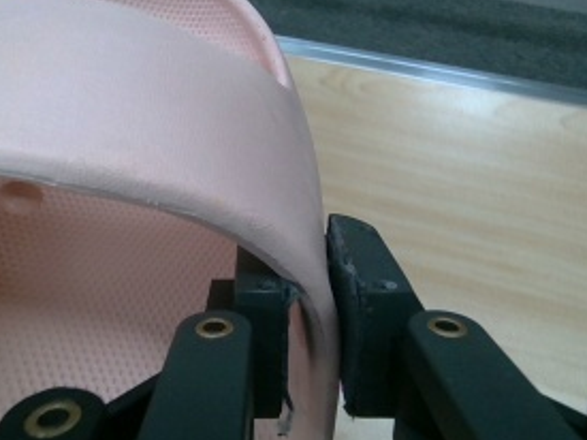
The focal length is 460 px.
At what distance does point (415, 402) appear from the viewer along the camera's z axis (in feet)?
0.24

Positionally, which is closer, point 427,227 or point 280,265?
point 280,265

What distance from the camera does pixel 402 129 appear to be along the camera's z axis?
32.6cm

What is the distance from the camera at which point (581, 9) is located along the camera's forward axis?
1.33 meters

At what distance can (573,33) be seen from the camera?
1.29 metres

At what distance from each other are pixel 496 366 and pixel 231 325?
38 millimetres

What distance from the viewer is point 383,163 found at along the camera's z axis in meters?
0.31

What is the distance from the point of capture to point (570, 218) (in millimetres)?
289

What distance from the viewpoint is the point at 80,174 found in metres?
0.07

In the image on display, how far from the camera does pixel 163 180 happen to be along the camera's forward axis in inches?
2.94

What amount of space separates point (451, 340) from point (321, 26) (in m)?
1.37

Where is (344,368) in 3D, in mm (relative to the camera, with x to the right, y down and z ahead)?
(9, 28, 86)

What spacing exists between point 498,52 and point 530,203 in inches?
44.35

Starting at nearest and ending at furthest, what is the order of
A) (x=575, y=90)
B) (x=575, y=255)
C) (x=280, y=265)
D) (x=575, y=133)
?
(x=280, y=265) → (x=575, y=255) → (x=575, y=133) → (x=575, y=90)

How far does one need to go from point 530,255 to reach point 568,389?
75 millimetres

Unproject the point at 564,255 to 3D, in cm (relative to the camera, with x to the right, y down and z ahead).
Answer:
(15.7, 2.1, 27.8)

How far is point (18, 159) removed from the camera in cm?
7.0

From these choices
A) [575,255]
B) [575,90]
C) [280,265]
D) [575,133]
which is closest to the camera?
[280,265]

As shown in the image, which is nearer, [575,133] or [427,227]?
[427,227]

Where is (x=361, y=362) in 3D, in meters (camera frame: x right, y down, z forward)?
(0.012, 0.025, 0.080)

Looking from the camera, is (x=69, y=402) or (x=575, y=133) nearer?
(x=69, y=402)

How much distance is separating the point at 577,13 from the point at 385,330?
1566 mm
